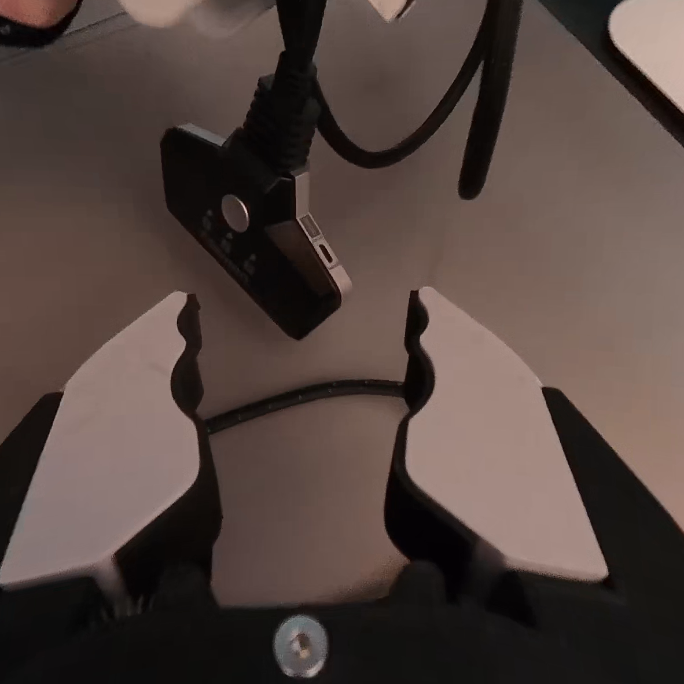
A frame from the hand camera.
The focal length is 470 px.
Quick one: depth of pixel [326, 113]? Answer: Approx. 6.0 inches.
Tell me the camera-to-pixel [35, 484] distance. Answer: Approx. 2.8 inches.
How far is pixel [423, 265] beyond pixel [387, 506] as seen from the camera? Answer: Approx. 6.0 inches.
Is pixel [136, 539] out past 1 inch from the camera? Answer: Yes.
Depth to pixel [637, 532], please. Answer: Approx. 2.8 inches.
